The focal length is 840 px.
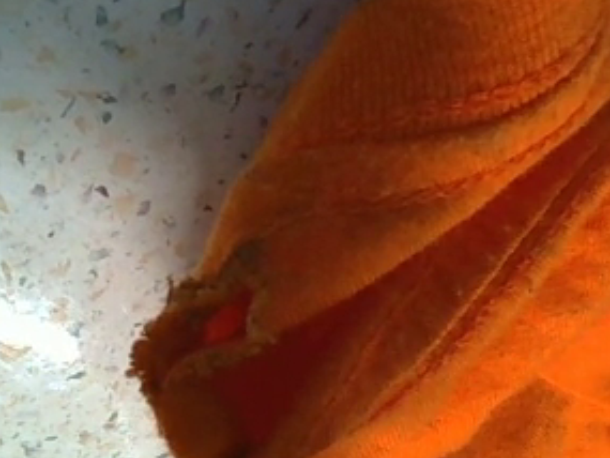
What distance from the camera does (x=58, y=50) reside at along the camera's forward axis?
0.10 metres

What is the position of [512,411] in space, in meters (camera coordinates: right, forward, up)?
(0.044, 0.183, -0.039)

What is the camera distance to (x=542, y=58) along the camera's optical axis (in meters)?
0.11

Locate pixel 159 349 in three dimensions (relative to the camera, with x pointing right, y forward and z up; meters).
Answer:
(-0.019, 0.105, -0.015)

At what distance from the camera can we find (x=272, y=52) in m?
0.12

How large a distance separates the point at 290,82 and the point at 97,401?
0.06 metres

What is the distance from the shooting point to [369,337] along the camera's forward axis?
110mm

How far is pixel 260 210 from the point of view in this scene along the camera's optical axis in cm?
10.8

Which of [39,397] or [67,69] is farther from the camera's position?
[39,397]

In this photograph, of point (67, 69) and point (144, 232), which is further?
point (144, 232)

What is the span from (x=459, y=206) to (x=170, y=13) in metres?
0.05

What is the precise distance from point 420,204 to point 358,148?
0.037ft

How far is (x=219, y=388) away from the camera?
0.334 ft

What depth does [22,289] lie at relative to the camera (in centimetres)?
11.9

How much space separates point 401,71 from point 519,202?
0.03 metres

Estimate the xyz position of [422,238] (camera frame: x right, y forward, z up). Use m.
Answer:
(0.015, 0.112, -0.001)

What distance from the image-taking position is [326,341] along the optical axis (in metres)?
0.11

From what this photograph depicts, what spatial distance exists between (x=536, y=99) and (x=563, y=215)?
2.3 cm

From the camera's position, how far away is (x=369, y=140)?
0.11 metres
